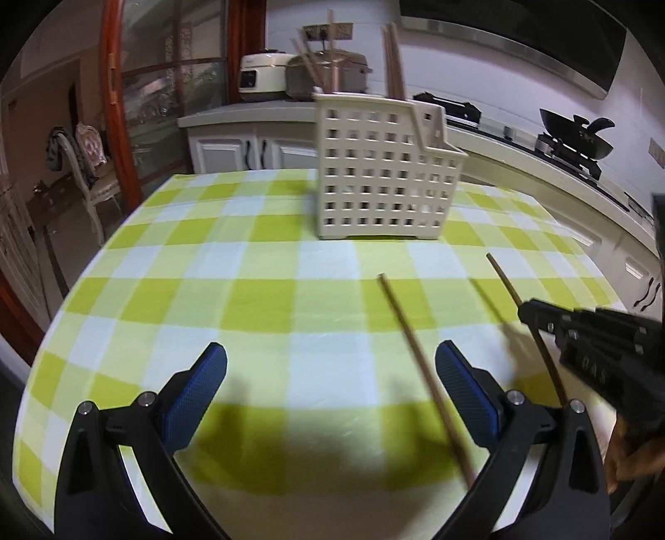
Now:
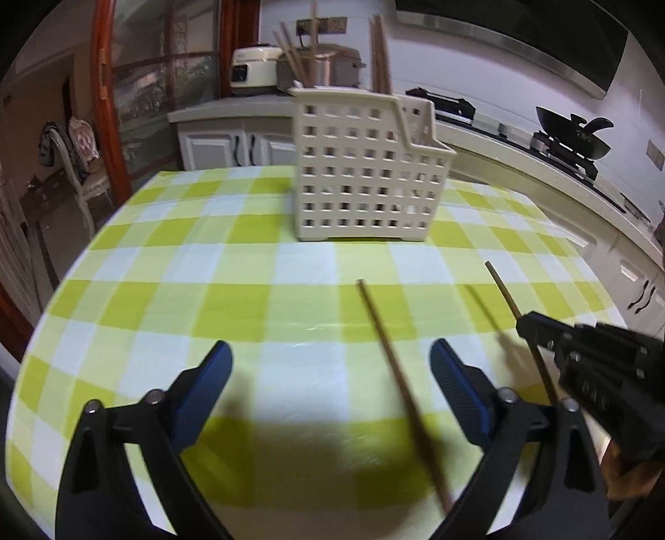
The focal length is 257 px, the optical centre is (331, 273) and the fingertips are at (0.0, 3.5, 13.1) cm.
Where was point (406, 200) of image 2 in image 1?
[421, 199]
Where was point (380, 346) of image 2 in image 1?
[403, 335]
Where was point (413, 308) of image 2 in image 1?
[431, 300]
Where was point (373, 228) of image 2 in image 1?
[391, 227]
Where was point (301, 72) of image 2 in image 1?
[321, 79]
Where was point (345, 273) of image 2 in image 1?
[365, 269]
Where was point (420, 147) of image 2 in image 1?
[434, 149]
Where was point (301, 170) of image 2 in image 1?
[324, 171]
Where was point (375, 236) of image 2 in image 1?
[392, 234]
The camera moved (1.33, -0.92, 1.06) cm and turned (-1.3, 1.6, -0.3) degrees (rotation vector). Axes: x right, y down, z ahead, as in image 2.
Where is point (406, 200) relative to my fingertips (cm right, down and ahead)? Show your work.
Match in image 1: (421, 199)
Lens distortion: small
With the camera's turn undone = (421, 199) rotated by (1.3, -1.6, 0.3) degrees = (414, 194)
Disparity in x = 414 − 406 = 8 px, too small to triangulate
Depth ≈ 23.2 cm
Right of the camera ≈ 7.2 cm
Down from the camera ≈ -7.1 cm
Offset = (right, down, depth) − fingertips = (7.2, -7.1, 23.2) − (0.0, 3.5, 13.1) = (7.2, -10.6, 10.1) cm
Between the fingers? no
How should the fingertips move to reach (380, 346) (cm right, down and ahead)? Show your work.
Match in image 1: (403, 335)
Lens distortion: small
With the camera's turn undone = (403, 335) rotated by (1.3, -1.6, 0.3) degrees = (395, 329)
Disparity in y = 329 − 346 = -17 px
Pixels from centre = 329 − 273 = 56 px
Depth = (focal length × move down − pixels from centre × move ahead) / disparity = (257 × (-0.92) − 56 × 1.06) / (-17) = (-236.44 − 59.36) / (-17) = -295.8 / (-17) = 17.4 cm
Right of the camera ≈ 3.5 cm
Down from the camera ≈ 5.1 cm
Offset = (right, down, depth) − fingertips = (3.5, 5.1, 17.4) − (0.0, 3.5, 13.1) = (3.5, 1.6, 4.3) cm
Between the fingers? no
